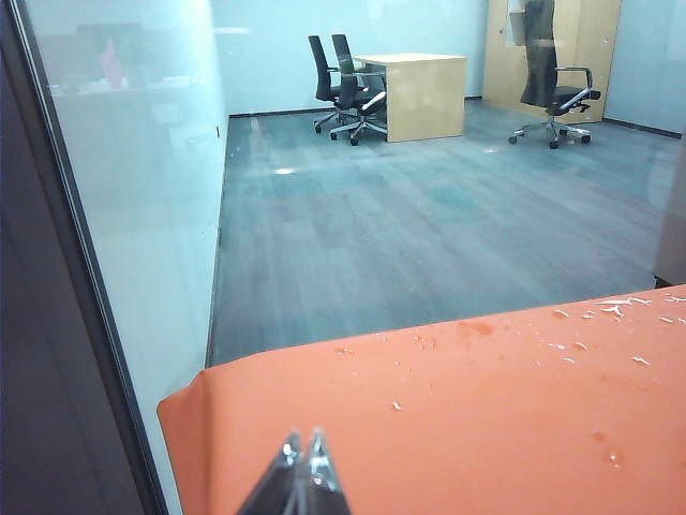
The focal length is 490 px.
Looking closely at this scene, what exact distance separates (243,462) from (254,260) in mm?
2144

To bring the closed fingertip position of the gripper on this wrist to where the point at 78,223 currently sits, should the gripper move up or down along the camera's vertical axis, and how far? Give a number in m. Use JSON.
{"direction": "up", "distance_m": 0.070}

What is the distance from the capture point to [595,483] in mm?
337

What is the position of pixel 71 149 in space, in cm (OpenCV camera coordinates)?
(-25.8, -10.0, 45.0)

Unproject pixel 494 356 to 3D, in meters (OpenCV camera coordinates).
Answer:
(0.138, 0.095, 0.473)

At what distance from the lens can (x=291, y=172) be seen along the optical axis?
4.002m

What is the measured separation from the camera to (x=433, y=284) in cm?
214.2

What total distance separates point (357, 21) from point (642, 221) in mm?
3001

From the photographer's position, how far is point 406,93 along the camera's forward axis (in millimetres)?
4549

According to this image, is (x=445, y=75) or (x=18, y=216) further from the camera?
(x=445, y=75)

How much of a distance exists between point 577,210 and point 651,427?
9.136ft

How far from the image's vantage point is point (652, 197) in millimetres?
3042

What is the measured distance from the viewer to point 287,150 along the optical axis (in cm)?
472.7

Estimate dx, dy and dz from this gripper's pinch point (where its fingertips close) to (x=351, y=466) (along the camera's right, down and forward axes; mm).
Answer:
(8, 115, 264)

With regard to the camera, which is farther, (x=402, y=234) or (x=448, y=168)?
(x=448, y=168)

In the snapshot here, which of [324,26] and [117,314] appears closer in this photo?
[117,314]

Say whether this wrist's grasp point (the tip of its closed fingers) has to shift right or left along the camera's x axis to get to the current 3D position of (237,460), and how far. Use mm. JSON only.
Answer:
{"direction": "left", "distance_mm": 77}

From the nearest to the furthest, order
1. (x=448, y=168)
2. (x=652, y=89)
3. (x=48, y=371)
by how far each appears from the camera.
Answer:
(x=48, y=371) → (x=448, y=168) → (x=652, y=89)

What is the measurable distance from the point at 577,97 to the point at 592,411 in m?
4.553

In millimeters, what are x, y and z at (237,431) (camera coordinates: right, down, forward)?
(-93, 141, 397)

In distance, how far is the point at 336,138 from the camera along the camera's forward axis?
5.106 m

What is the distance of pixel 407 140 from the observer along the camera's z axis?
4746mm

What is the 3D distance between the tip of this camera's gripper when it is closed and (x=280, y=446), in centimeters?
30.9

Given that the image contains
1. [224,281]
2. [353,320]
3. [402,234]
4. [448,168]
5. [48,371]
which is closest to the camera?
[48,371]

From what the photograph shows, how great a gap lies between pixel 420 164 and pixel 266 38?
5.852ft

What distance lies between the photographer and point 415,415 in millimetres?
404

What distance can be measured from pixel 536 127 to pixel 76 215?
518.1cm
